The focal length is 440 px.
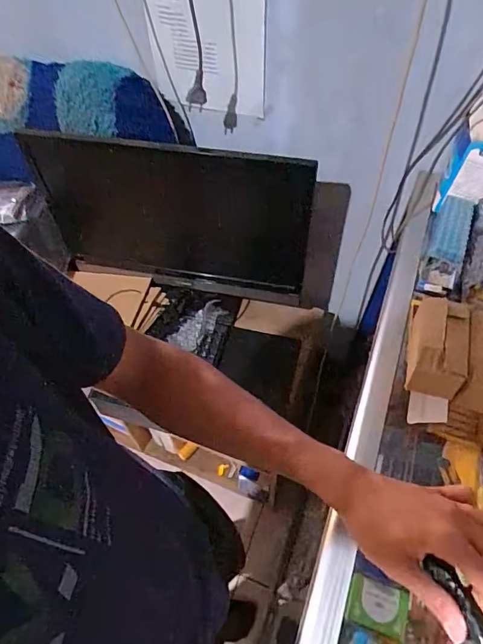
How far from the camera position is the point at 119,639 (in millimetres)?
351

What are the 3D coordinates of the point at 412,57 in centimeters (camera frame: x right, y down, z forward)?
(24.7, -38.3, 64.2)

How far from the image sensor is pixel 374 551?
0.37 metres

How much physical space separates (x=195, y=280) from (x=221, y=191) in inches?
9.76

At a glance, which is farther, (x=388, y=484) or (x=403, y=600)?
(x=403, y=600)

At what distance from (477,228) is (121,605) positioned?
599 millimetres

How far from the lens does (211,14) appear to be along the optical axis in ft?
2.17

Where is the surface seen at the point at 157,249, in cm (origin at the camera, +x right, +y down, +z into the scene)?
(-18.0, -15.4, 94.6)

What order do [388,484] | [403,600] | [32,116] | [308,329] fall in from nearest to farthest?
1. [388,484]
2. [403,600]
3. [32,116]
4. [308,329]

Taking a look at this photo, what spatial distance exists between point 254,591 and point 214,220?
1.04 metres

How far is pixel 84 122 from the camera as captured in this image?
31.15 inches

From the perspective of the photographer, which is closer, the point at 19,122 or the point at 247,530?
the point at 19,122

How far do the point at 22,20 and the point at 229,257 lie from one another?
0.63 m

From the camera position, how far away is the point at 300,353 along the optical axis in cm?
102.5

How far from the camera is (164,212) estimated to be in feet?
2.85

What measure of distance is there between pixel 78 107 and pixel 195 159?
238 millimetres

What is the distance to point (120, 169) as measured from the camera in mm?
810

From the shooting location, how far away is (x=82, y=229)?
951 mm

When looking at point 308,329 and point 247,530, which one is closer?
point 308,329

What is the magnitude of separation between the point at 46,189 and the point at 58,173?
0.188 feet

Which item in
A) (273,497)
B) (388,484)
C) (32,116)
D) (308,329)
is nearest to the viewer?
(388,484)

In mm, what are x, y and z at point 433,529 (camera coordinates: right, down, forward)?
(149, 161, 343)

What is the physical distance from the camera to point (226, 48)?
70.0 centimetres
